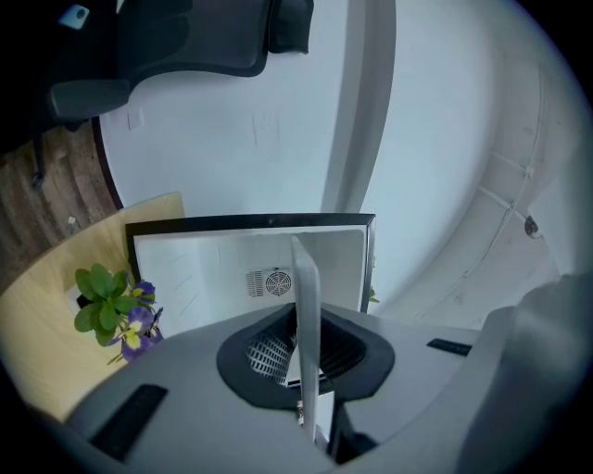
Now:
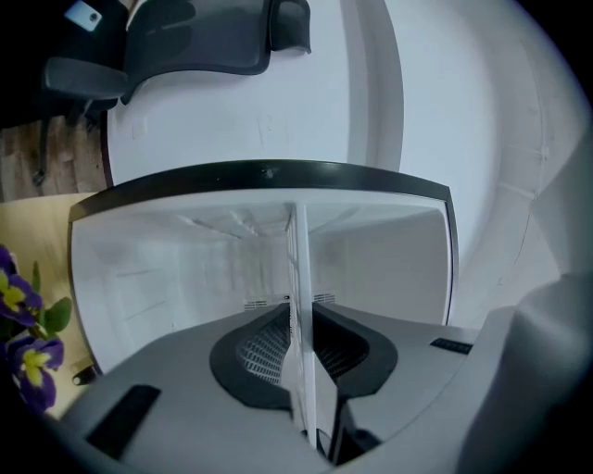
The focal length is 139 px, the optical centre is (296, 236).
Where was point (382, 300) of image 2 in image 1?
[334, 272]
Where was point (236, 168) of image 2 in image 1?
[257, 218]
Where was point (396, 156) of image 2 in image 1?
[373, 157]
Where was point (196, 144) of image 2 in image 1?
[195, 139]
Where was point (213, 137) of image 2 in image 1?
[211, 133]
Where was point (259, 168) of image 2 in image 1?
[267, 218]
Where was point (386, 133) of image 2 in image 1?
[368, 134]
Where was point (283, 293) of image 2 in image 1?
[274, 266]
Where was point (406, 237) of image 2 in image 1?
[346, 238]
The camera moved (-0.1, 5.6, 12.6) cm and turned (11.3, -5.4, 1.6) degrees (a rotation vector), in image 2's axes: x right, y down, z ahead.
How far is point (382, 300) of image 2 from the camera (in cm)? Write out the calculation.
Match in image 1: (334, 272)
Lens distortion: too large to triangulate
Depth by eye: about 18.7 cm
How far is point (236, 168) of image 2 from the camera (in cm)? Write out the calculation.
Match in image 1: (257, 218)
Lens distortion: too large to triangulate
Depth by eye: about 7.5 cm
